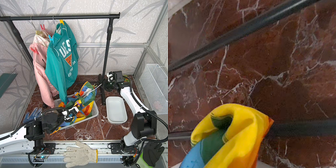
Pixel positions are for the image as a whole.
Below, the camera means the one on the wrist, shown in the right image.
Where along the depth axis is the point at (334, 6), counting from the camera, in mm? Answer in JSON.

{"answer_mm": 322}

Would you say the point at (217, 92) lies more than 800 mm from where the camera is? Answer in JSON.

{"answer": false}

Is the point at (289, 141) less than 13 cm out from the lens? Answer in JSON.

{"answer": false}

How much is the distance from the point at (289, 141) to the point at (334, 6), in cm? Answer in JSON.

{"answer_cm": 17.7}

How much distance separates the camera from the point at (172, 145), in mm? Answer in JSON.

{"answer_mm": 521}

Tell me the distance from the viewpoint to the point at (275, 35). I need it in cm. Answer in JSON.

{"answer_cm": 37.2}

